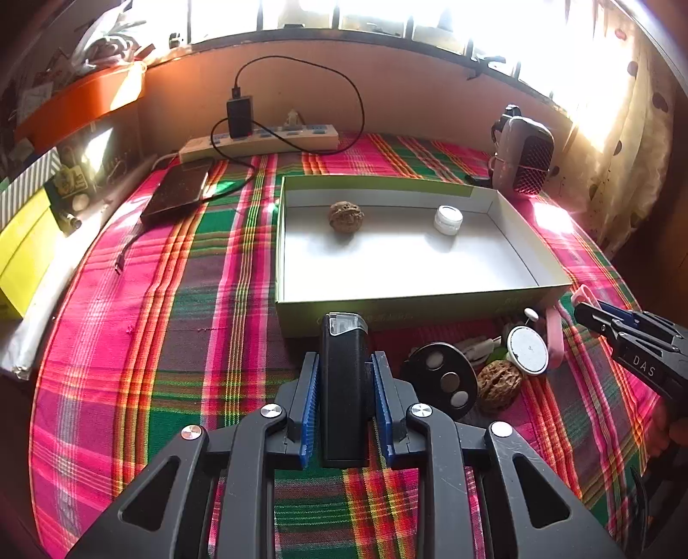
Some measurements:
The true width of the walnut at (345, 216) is 2.9 centimetres.
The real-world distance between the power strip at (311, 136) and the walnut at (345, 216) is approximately 22.6 centimetres.
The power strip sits 34.8 centimetres from the camera.
